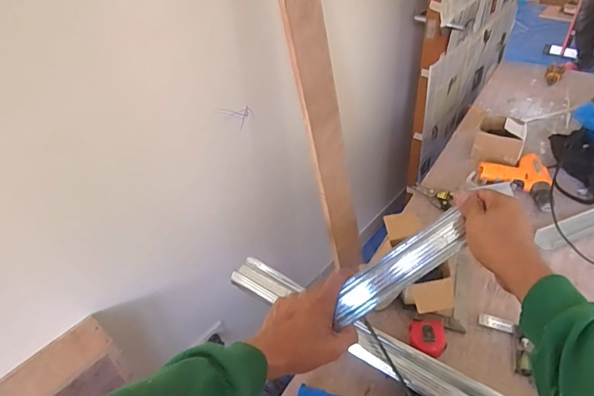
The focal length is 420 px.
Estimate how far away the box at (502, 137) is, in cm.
118.1
